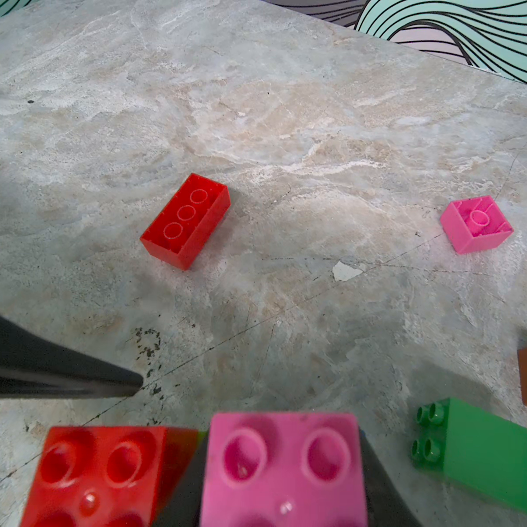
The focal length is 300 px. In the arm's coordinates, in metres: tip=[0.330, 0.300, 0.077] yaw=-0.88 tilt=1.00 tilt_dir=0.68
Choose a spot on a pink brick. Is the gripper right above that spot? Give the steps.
Pink brick: at (283, 466)
Going straight down, the gripper lands at: (279, 429)
Offset right in the picture ≈ 0.000 m
Offset up in the picture ≈ -0.008 m
Picture right, in the arm's axes = (cos(yaw), sin(yaw)) = (cos(-0.88), sin(-0.88)) = (0.637, -0.771)
Picture up, in the arm's axes = (-sin(yaw), cos(yaw)) = (0.771, 0.637)
Move = offset right × picture right + offset up × picture up = 0.000 × (0.637, -0.771) + (-0.008) × (0.771, 0.637) = (-0.006, -0.005) m
New position = tip + move = (0.330, 0.300) + (-0.006, -0.005) = (0.324, 0.295) m
Distance to move = √((-0.006)² + (-0.005)²) = 0.008 m
Lined up (within 0.02 m)? 0.008 < 0.02, so yes
